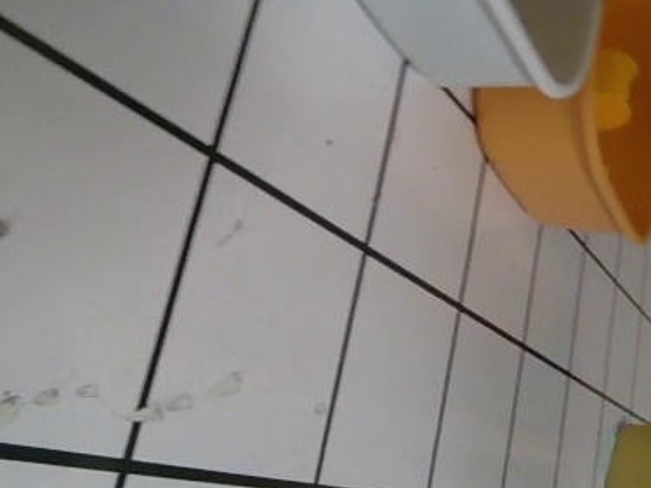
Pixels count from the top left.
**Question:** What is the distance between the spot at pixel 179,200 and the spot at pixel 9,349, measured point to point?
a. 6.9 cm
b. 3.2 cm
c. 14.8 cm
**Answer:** a. 6.9 cm

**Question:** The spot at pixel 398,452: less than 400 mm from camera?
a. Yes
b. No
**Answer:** a. Yes

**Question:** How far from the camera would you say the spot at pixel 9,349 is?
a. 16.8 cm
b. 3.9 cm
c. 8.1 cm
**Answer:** a. 16.8 cm

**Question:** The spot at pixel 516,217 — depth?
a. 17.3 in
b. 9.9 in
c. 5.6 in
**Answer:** a. 17.3 in

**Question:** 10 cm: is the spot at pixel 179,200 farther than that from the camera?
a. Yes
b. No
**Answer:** a. Yes

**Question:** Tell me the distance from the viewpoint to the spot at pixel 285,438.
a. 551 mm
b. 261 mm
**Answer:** b. 261 mm

